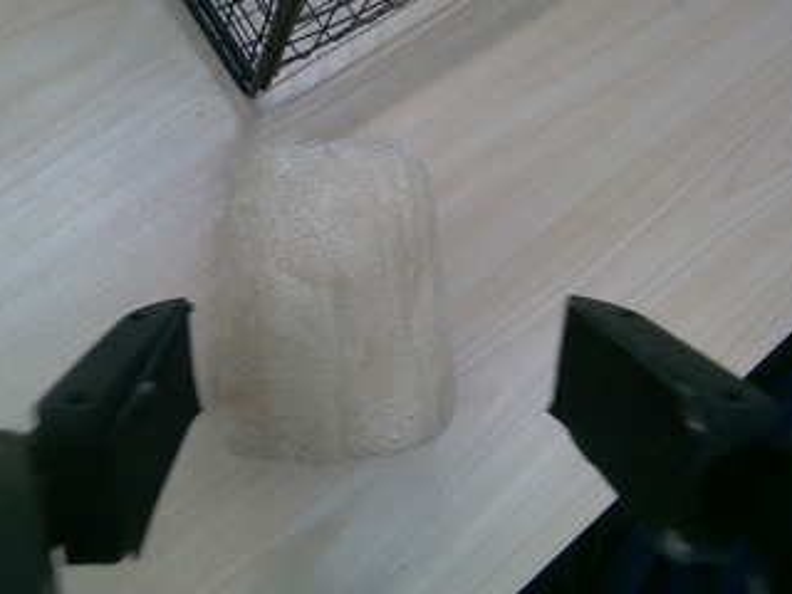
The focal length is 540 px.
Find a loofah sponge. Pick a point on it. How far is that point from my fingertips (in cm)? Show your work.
Where the fingertips would meet: at (370, 333), depth ≈ 11.4 cm
Loofah sponge: at (337, 357), depth ≈ 12.6 cm
Ahead = object depth − fingertip depth = 12.6 − 11.4 = 1.2 cm
Right of the fingertips ≈ -0.6 cm
Down from the fingertips ≈ 0.7 cm
Distance = √(ahead² + right² + down²) = √(1.2² + (-0.6)² + 0.7²) = 1.5 cm
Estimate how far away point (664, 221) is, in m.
0.22
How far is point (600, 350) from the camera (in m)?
0.09
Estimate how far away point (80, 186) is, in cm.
16.6
